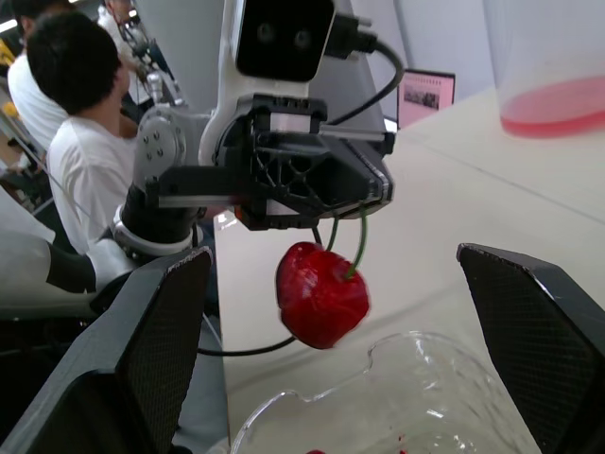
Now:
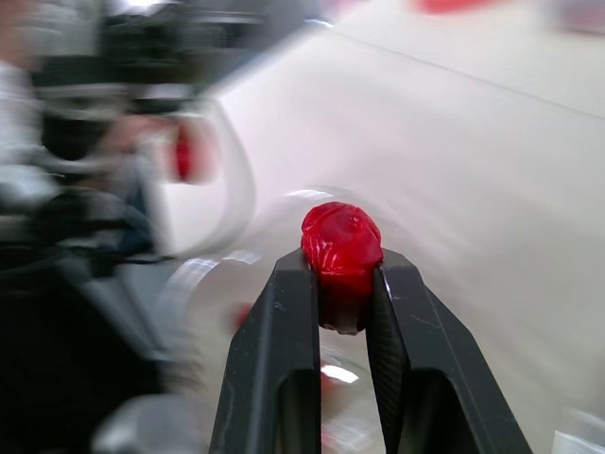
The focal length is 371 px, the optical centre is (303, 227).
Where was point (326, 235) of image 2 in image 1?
moved
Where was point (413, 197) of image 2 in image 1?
hidden
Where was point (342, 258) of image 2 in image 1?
moved
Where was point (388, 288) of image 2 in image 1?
on the gripper
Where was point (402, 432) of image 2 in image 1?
on the gripper
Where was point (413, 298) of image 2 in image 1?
on the gripper
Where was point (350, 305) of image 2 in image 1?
on the gripper
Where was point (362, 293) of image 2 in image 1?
on the gripper
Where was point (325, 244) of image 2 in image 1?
moved
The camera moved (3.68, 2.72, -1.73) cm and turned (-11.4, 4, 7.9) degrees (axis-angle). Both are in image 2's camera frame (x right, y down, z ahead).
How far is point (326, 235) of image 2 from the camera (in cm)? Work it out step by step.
Match in image 1: it moved, so can't triangulate
Depth ~ 8.0 cm
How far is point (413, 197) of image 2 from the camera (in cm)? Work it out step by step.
Match in image 1: hidden, so can't triangulate
Depth ~ 33.4 cm
